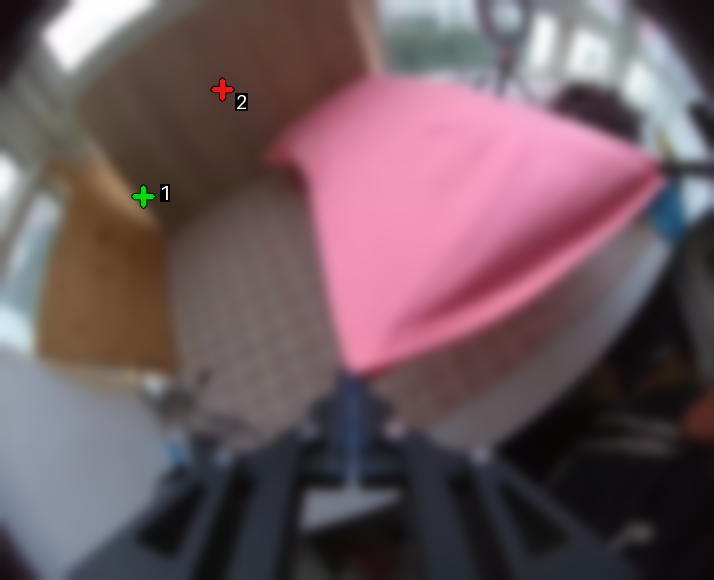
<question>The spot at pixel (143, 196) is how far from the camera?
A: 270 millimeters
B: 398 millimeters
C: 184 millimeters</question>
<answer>B</answer>
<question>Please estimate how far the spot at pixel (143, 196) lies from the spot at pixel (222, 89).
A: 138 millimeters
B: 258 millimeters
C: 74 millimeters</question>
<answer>B</answer>
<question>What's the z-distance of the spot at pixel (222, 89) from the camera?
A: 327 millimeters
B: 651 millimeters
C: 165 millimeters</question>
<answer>A</answer>
